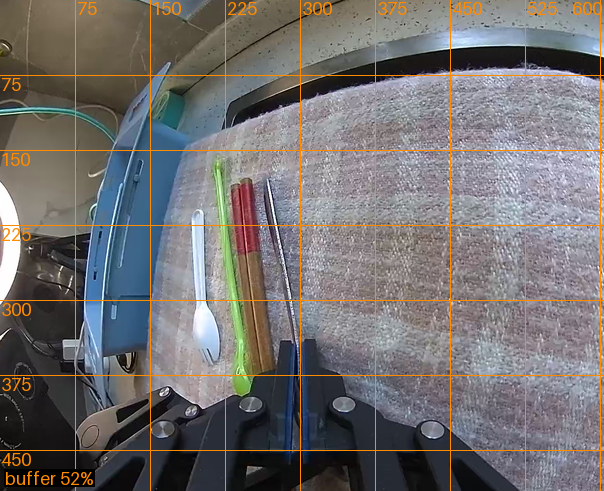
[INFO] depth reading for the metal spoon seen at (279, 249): 14.1 cm
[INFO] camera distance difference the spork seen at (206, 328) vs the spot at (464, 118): 8.0 cm
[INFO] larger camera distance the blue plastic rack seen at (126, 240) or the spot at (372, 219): the blue plastic rack seen at (126, 240)
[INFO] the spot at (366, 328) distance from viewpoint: 10.5 cm
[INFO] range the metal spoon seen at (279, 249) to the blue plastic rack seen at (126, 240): 18.0 cm
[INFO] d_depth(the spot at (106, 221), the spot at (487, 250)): 26.4 cm
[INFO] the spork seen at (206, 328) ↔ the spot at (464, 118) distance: 18.1 cm
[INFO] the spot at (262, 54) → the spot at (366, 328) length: 30.2 cm
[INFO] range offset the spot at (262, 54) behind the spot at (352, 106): 13.8 cm
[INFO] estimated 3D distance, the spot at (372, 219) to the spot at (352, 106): 6.0 cm
